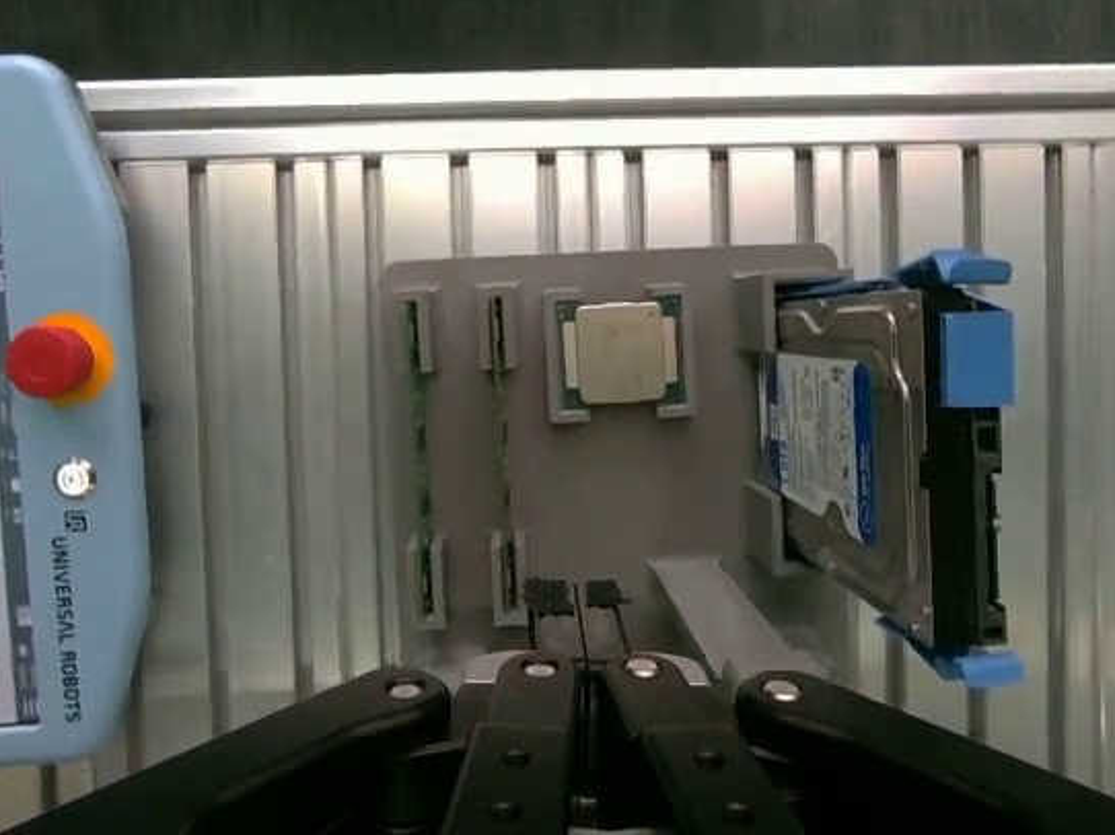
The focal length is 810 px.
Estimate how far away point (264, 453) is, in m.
0.373
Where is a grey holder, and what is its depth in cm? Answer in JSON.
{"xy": [603, 488], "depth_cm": 36.8}
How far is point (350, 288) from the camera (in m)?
0.372
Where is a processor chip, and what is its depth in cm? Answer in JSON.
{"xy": [622, 352], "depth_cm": 35.4}
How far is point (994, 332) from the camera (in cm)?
21.8
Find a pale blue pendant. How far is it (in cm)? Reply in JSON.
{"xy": [7, 406], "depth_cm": 33.2}
